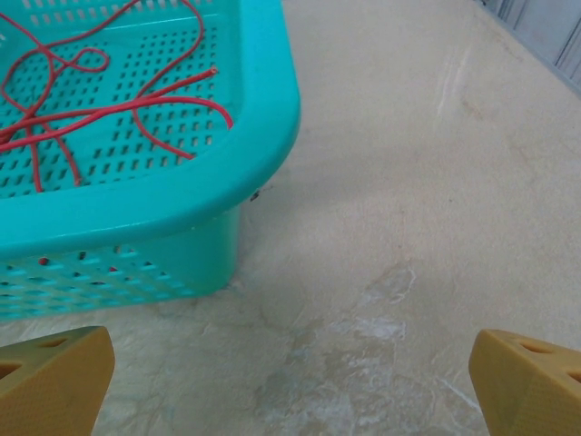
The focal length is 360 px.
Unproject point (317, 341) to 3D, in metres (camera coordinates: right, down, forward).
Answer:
(0.012, 0.053, 0.151)

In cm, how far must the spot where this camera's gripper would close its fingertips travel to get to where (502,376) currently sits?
5.0

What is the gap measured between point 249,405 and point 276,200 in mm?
103

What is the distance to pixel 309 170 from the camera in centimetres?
21.2

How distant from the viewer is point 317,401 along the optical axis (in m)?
0.138

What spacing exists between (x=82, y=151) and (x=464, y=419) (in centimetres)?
25.3

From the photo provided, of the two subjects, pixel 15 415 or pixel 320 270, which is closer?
pixel 15 415

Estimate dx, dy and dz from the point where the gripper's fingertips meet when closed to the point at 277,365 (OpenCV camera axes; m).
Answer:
(-0.005, 0.028, 0.053)

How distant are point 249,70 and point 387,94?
18.8cm

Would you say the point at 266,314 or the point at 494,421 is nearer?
the point at 494,421

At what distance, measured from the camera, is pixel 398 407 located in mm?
134

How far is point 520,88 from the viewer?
0.805ft

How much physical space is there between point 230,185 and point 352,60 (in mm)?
253

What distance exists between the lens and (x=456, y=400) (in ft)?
0.441

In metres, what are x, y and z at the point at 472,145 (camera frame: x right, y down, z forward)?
(0.111, -0.042, 0.215)

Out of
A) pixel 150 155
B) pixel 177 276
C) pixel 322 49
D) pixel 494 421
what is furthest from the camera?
pixel 322 49

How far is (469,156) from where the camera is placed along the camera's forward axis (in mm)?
210

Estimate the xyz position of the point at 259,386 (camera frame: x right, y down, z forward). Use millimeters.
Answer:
(-12, 68, 142)

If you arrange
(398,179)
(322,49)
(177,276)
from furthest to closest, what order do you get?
(322,49), (398,179), (177,276)

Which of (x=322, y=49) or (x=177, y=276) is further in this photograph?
(x=322, y=49)

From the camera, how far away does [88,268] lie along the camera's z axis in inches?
4.53

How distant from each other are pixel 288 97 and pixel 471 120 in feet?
0.633

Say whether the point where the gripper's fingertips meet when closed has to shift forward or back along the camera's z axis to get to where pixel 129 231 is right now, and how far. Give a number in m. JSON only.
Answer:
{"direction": "back", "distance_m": 0.032}

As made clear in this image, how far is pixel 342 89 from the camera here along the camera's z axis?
0.847 feet

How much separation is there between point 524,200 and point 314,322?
13.0 cm

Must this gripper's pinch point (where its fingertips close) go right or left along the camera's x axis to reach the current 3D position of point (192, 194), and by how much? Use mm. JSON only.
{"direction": "left", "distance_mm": 18}

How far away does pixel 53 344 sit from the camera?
0.081m
